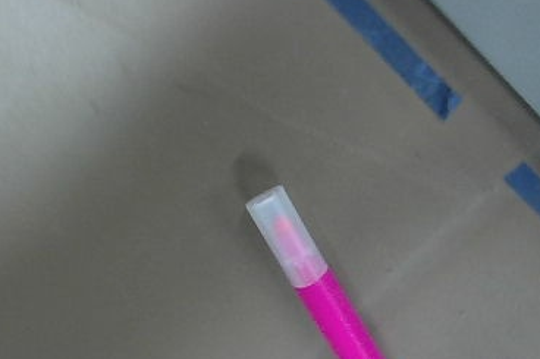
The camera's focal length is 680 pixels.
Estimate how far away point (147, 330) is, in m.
0.268
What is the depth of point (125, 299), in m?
0.266
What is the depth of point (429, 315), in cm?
26.2
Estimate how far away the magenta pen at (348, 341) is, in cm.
26.2
